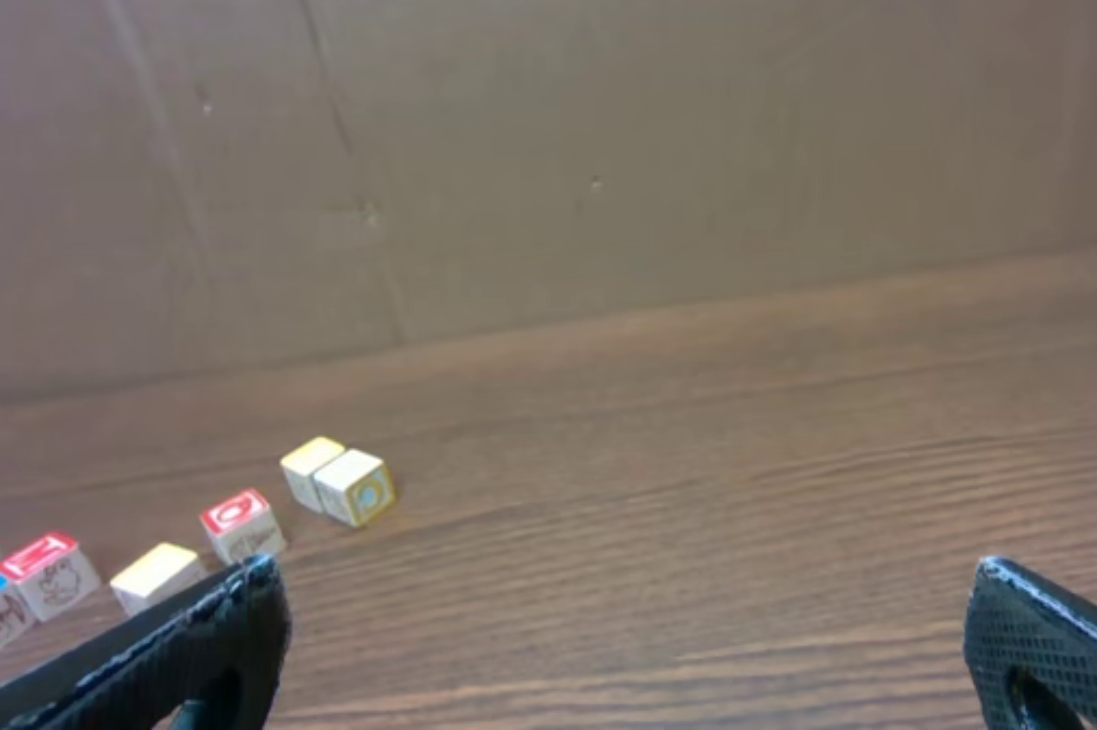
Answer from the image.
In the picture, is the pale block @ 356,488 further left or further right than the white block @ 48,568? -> Right
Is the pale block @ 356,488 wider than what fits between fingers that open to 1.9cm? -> Yes
